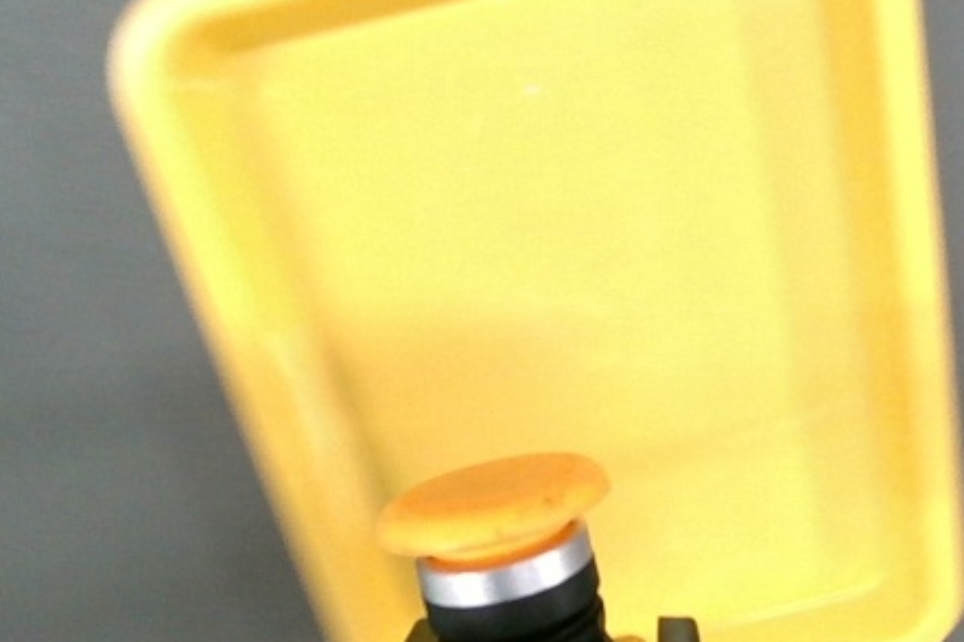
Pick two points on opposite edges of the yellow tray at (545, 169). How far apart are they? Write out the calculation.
True span ≈ 27.0 cm
Edges: (229, 392), (938, 229)
Span in pixels = √((938 − 229)² + (392 − 229)²) = 727 px
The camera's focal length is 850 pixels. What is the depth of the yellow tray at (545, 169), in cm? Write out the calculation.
Distance = focal length × true span / span in pixels = 850 × 27.0 / 727 = 31.6 cm
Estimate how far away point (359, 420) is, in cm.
35.0
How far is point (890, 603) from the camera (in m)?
0.384
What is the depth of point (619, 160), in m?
0.320
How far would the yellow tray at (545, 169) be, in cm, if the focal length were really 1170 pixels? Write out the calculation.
Distance = focal length × true span / span in pixels = 1170 × 27.0 / 727 = 43.5 cm
